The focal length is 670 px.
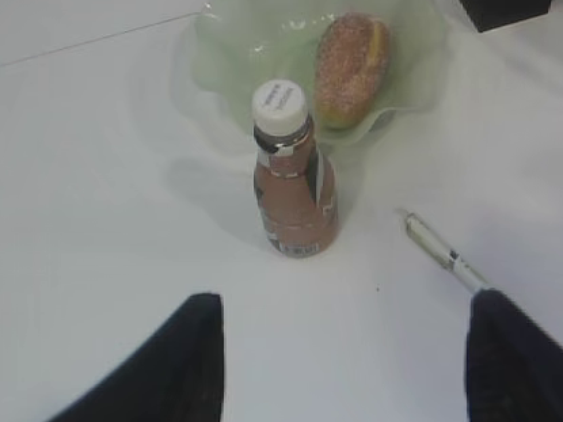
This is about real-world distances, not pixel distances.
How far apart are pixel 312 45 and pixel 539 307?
30.9 cm

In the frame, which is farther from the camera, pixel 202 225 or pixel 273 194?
pixel 202 225

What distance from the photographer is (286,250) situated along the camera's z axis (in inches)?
20.00

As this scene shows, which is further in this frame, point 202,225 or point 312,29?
point 312,29

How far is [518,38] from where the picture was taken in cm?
59.7

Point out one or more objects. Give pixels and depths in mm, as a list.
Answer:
- pen [447,254]: 495 mm
- bottle [293,187]: 435 mm

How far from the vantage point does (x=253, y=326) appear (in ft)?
1.633

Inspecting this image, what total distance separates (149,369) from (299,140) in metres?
0.318

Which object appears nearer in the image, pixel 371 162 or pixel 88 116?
pixel 371 162

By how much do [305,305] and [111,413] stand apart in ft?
1.381

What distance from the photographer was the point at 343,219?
0.530m

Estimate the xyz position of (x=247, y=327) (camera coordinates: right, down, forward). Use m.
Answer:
(-0.024, 0.085, 0.498)

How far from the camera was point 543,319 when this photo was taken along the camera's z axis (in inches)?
18.56

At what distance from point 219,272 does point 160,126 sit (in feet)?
0.508

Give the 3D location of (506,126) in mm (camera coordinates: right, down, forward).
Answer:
(191, -71, 553)

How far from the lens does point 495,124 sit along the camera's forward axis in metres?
0.556

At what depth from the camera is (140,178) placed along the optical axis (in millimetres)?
574

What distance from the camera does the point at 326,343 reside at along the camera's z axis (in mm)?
484
